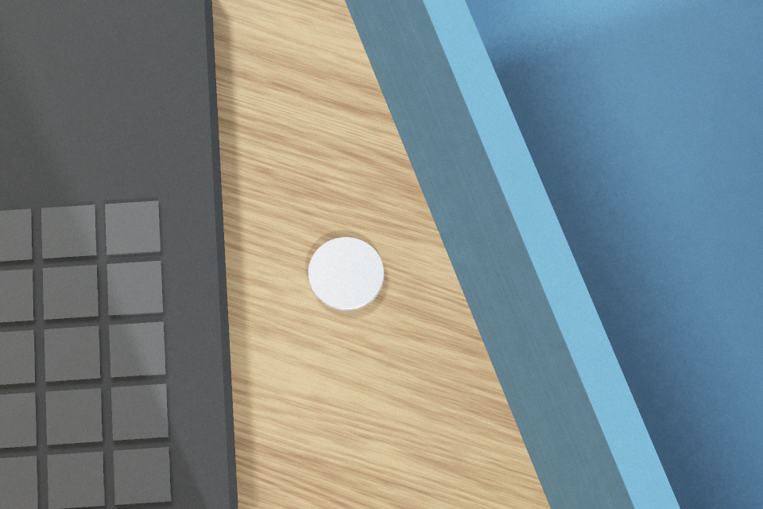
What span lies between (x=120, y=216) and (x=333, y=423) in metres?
0.089

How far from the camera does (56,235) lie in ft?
2.273

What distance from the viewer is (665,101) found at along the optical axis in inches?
28.32

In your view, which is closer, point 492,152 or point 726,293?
point 492,152

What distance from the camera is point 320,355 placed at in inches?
27.35

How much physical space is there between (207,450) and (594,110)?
0.527 feet

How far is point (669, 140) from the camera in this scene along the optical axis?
71.5cm

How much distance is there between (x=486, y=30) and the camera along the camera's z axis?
727 mm

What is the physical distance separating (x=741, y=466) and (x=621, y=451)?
0.424 feet

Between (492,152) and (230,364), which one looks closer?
(492,152)

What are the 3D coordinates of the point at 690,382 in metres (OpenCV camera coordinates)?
(0.091, 0.038, 0.690)

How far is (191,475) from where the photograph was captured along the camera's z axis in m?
0.670

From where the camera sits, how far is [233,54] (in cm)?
72.7

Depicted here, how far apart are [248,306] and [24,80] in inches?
3.85

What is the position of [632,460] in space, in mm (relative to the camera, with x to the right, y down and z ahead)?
(60, 50, 561)

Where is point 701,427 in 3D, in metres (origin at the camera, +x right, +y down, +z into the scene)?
(0.094, 0.051, 0.685)

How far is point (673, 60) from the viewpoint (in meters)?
0.724

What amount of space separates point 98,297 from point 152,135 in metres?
0.054

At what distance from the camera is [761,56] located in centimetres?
72.5

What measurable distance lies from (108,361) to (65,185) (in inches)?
2.24
